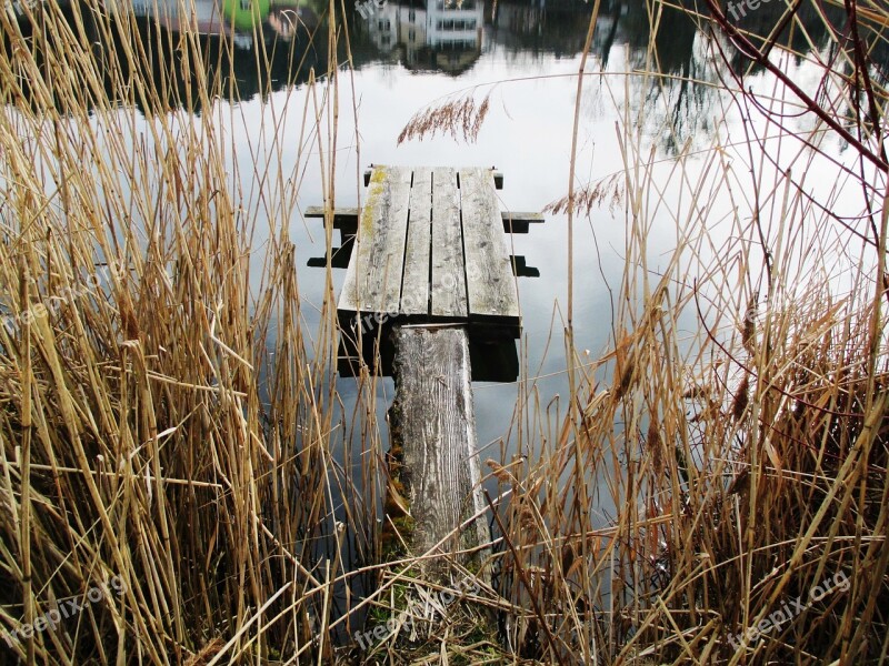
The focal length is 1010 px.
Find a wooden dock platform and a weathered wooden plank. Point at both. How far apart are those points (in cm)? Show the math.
Wooden dock platform: pixel (433, 333), depth ≈ 438.7 cm
Weathered wooden plank: pixel (437, 437), depth ≈ 357.8 cm
Gap across the image ≈ 37.2 cm
Depth gap = 438.7 - 357.8 = 80.9 cm
Distance = √(gap across the image² + depth gap²) = √(37.2² + 80.9²) = 89.0 cm
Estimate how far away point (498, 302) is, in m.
4.606
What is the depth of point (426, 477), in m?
3.409
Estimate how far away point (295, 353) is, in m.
2.975
